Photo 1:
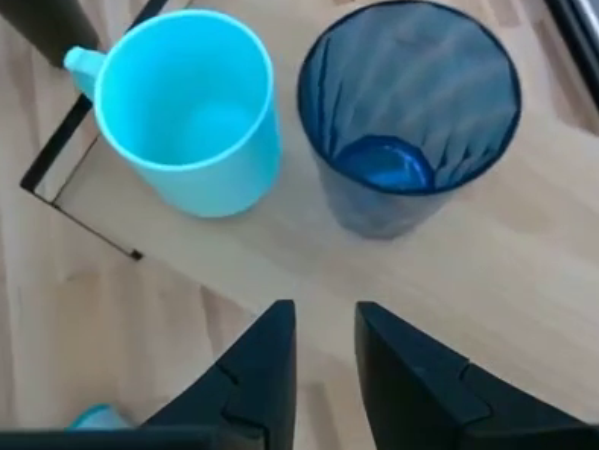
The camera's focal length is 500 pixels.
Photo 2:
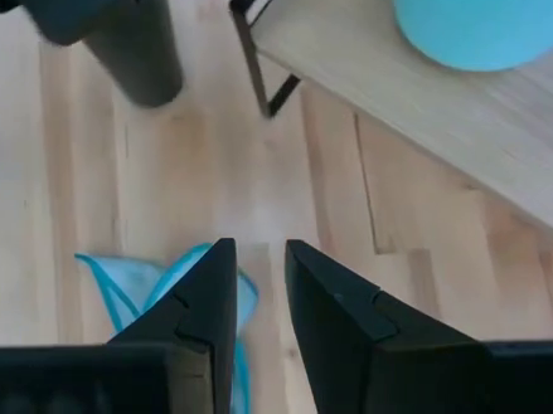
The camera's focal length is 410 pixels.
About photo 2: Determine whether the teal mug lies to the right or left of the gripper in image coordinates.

Right

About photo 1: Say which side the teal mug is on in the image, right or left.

Left

